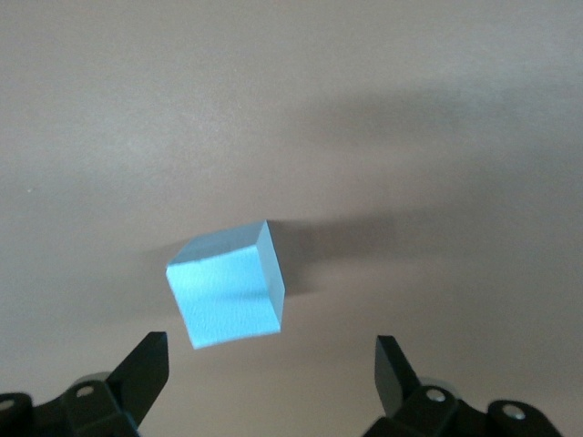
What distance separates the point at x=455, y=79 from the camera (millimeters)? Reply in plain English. Measured from the camera, the point at x=455, y=79 is 236 millimeters away.
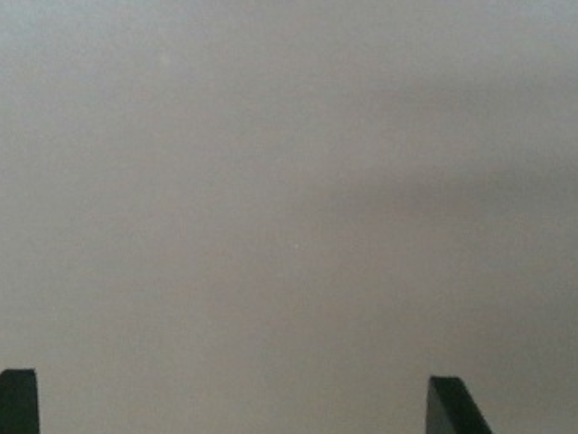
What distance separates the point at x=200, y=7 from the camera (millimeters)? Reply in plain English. Measured from the camera, the point at x=200, y=7 is 560 millimeters away.
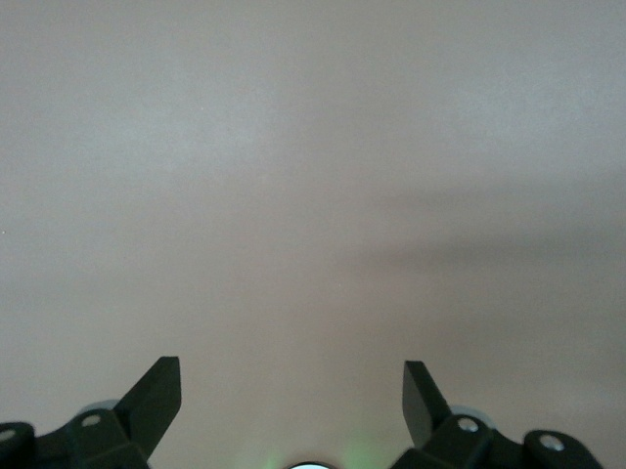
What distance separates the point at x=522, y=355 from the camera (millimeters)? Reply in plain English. Measured from the camera, the point at x=522, y=355 is 635 millimeters away.
